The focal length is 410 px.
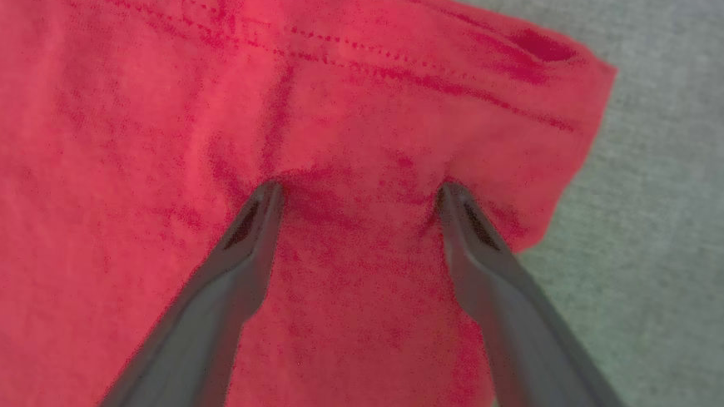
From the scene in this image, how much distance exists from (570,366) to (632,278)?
0.057m

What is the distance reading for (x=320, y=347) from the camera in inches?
4.25

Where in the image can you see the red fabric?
(75, 166)

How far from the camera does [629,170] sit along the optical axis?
0.343 ft

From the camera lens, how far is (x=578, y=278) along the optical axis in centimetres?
11.0

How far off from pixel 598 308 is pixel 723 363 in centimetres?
3.7

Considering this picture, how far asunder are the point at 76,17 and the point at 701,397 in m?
0.200

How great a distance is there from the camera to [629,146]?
0.104 m

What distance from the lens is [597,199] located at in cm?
10.6

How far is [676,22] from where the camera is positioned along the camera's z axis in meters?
0.098

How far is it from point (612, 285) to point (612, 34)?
65 millimetres

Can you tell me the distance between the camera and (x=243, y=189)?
0.352 ft

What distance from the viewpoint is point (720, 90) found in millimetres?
99

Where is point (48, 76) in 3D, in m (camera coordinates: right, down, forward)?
(-0.085, -0.034, 0.105)

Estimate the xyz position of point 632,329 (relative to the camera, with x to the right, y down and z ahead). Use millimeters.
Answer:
(72, 33, 111)
